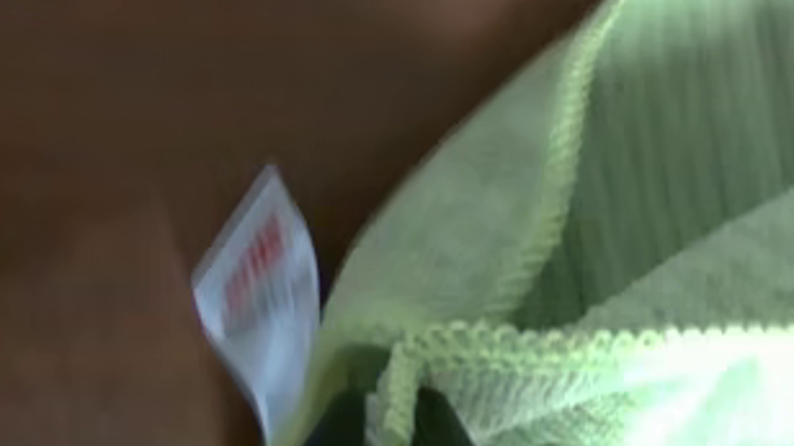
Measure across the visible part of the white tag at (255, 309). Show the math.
Real size ≈ 1.9 cm
Opposite edges: (205, 326), (318, 288)
Size in pixels = √((318 − 205)² + (326 − 288)²) = 119 px
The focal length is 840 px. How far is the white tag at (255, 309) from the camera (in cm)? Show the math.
Depth = focal length × real size / size in pixels = 840 × 1.9 / 119 = 13.4 cm
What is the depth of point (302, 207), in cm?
14.0
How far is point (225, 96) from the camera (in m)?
0.134
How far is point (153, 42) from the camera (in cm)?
12.9
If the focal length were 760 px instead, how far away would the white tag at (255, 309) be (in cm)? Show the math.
Depth = focal length × real size / size in pixels = 760 × 1.9 / 119 = 12.1 cm
